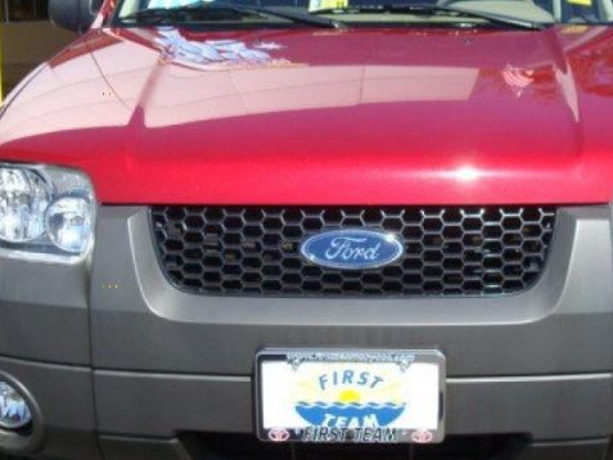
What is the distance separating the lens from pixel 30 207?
2.64 m

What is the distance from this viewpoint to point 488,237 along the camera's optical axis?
7.95 ft

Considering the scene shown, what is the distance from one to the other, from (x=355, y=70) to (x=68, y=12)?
5.25 feet

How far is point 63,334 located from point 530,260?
0.99 metres

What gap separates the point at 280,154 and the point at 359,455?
0.68 m

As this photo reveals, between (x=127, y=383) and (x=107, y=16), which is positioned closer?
(x=127, y=383)

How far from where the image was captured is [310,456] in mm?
2535

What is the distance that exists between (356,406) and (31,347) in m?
0.71

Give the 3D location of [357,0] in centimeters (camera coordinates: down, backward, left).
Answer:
(-72, -366, -16)

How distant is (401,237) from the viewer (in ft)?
7.93

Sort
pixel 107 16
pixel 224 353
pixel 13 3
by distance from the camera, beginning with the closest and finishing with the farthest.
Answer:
pixel 224 353
pixel 107 16
pixel 13 3

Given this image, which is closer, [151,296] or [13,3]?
[151,296]

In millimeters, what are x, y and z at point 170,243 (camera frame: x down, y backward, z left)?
(28, -2493, 287)

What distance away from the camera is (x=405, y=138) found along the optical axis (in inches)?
96.8

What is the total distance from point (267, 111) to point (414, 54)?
579 millimetres

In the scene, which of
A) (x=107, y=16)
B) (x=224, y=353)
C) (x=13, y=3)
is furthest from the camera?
(x=13, y=3)

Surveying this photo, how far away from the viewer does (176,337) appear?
2409 millimetres

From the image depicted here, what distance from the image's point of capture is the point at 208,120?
2.59 metres

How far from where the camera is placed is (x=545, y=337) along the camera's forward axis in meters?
2.36

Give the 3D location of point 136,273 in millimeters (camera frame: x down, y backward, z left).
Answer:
(89, -2455, 352)

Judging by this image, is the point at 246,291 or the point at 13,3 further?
the point at 13,3

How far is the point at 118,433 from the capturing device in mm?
2503

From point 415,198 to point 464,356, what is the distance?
335 millimetres
